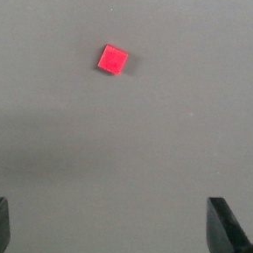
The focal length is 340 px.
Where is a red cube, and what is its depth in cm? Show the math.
Location: (113, 60)
Endpoints: (107, 72), (118, 48)
Apparent size = sqrt((118 - 107)^2 + (72 - 48)^2) = 26 px
True size ≈ 4.1 cm
Depth = focal length * true size / apparent size = 340 * 4.1 / 26 = 53.6 cm
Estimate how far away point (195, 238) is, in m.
0.629
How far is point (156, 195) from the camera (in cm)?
61.0
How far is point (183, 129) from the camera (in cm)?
58.9
